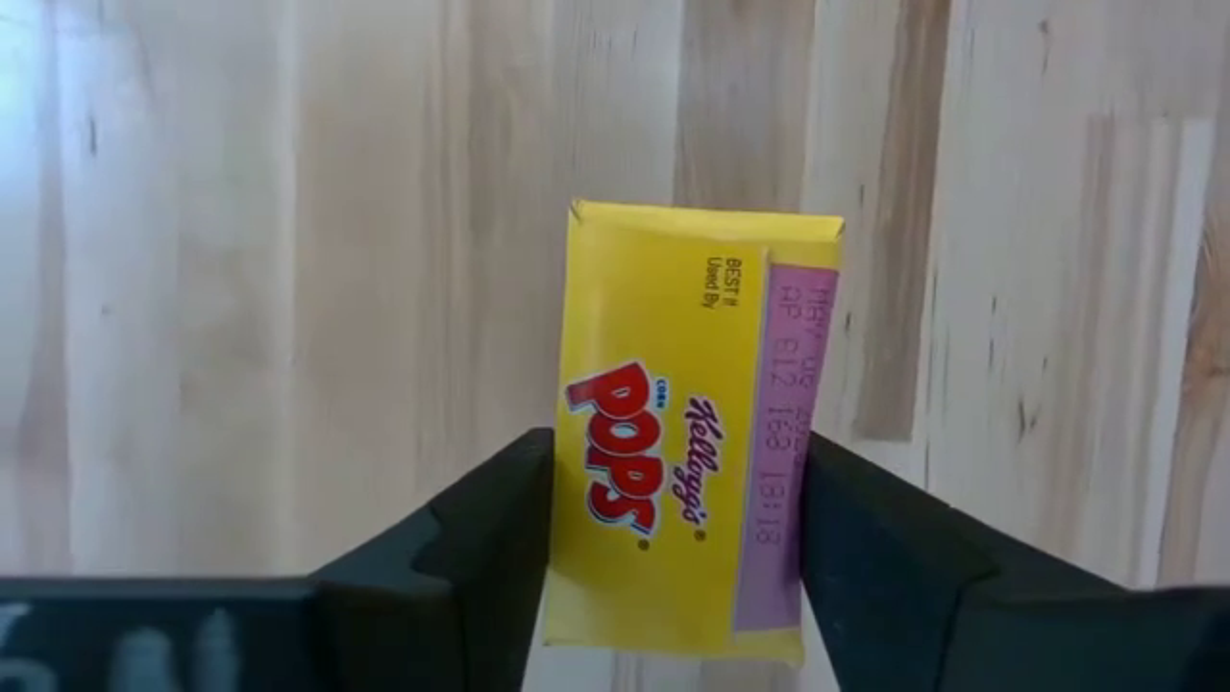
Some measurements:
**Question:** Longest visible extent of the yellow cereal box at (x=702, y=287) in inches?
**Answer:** 2.6 inches.

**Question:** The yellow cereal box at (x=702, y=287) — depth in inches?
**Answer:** 3.6 inches.

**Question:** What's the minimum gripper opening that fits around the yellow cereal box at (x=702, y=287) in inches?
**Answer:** 1.5 inches.

